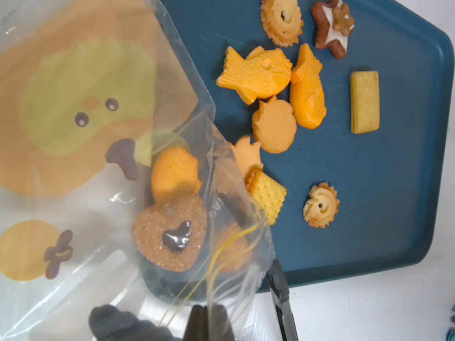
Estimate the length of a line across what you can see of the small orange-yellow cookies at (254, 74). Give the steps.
Actual span ≈ 4.1 cm
Edges: (250, 104), (258, 46)
Span in pixels = √((258 - 250)² + (104 - 46)²) = 59 px
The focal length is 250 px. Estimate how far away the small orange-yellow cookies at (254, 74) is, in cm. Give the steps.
Depth = focal length · actual span / span in pixels = 250 · 4.1 / 59 = 17.4 cm
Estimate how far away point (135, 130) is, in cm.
16.7
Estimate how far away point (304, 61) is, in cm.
20.5
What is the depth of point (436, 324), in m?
0.382
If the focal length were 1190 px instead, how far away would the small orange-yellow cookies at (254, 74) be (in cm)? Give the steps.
Depth = focal length · actual span / span in pixels = 1190 · 4.1 / 59 = 82.7 cm
